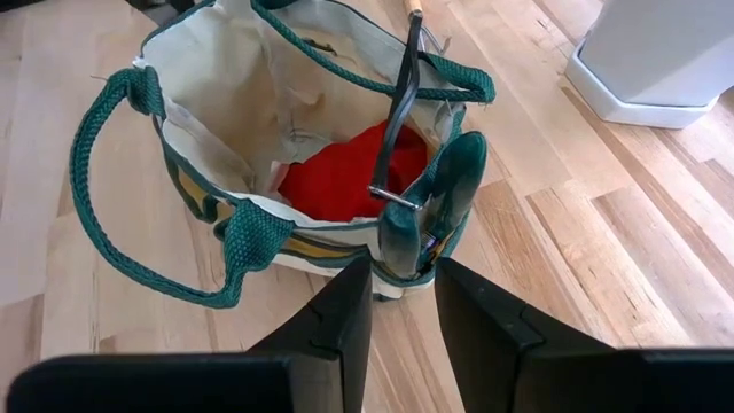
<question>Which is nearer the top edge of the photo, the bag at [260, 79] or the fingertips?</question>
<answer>the bag at [260, 79]</answer>
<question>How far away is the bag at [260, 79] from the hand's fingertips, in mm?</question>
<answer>~217 millimetres</answer>
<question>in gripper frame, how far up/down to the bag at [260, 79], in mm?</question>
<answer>48 millimetres up</answer>
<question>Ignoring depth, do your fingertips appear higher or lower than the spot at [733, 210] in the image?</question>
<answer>lower</answer>
